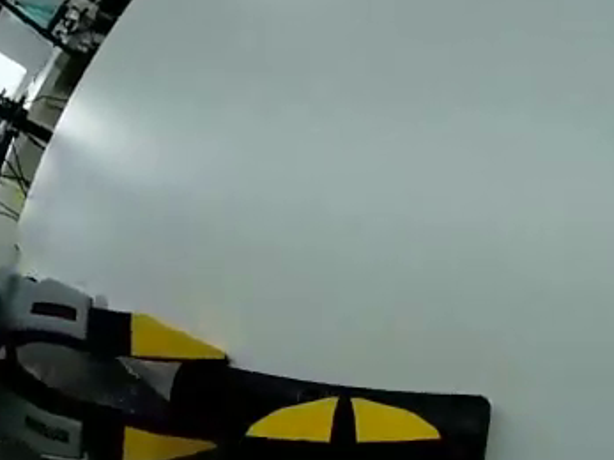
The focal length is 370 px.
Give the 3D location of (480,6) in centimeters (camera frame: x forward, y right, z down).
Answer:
(16.7, 9.6, -12.8)

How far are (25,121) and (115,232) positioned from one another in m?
0.700

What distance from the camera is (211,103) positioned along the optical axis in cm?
28.1

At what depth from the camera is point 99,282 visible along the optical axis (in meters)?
0.299

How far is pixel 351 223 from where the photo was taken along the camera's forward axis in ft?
0.564

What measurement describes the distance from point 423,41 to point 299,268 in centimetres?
14.1

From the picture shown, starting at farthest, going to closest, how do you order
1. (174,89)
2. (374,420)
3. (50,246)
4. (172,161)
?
(50,246)
(174,89)
(172,161)
(374,420)

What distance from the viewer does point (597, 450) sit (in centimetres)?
8.3

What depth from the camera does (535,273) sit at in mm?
119

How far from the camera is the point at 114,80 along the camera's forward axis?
0.495 meters

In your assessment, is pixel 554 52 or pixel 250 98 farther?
pixel 250 98

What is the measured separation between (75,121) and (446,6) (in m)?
0.644

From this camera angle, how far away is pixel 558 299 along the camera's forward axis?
0.111m

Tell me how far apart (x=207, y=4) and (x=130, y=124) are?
0.173 m

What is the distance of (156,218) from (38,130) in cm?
77.8

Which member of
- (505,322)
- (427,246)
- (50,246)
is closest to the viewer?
(505,322)

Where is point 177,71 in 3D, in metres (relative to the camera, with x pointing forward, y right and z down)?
(0.349, -0.138, -0.163)

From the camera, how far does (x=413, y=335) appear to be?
139 mm

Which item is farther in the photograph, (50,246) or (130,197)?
(50,246)

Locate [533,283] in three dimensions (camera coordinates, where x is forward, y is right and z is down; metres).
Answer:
(0.118, 0.082, 0.021)

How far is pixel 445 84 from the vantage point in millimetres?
166

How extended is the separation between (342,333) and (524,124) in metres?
0.121

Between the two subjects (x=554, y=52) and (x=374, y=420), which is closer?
(x=374, y=420)
